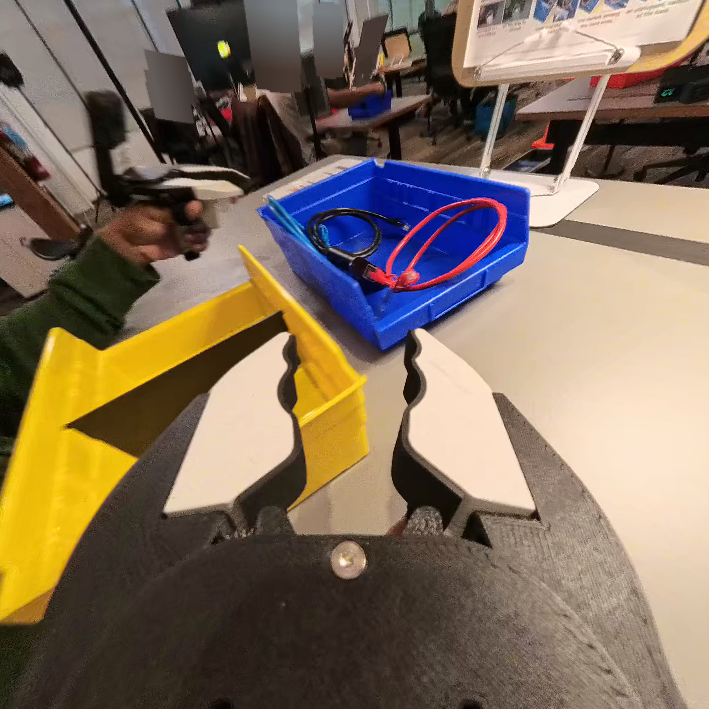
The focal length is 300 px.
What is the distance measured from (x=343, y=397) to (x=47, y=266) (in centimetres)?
421.3

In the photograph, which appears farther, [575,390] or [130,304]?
[130,304]

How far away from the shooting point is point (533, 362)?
0.283m

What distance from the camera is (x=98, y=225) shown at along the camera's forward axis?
4.312m

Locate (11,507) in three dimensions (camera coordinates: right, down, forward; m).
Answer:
(-0.190, 0.085, 0.165)

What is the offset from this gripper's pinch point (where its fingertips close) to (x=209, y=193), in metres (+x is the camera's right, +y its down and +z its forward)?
(-0.184, -0.197, 0.236)

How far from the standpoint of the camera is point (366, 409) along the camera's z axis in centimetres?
28.6

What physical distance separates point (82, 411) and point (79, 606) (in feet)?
0.963

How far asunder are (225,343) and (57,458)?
0.140m

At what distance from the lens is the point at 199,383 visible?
0.279 m

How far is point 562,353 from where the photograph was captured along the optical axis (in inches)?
11.09

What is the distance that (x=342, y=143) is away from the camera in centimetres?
237.5

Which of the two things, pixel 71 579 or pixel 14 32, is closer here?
pixel 71 579

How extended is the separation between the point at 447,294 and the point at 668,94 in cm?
159.1

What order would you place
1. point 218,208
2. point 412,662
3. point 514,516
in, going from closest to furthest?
point 412,662 < point 514,516 < point 218,208

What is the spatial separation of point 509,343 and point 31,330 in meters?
0.581

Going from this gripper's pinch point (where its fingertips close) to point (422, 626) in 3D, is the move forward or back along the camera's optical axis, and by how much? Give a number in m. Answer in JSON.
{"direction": "back", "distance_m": 0.102}

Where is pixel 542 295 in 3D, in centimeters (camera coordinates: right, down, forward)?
(21.4, -6.7, 33.9)

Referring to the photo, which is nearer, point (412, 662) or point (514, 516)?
point (412, 662)

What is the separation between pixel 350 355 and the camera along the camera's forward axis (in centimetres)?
34.0

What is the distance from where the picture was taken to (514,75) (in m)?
0.440

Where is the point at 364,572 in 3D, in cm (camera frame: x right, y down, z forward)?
(0.2, 3.6, 4.9)

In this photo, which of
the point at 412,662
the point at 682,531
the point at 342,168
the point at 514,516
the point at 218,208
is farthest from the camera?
the point at 342,168

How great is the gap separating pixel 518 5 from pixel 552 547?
2.144ft

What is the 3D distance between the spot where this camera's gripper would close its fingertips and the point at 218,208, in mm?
372

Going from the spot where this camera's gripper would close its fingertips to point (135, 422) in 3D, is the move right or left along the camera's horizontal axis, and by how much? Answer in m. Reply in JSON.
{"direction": "left", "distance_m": 0.194}

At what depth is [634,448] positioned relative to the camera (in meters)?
0.216
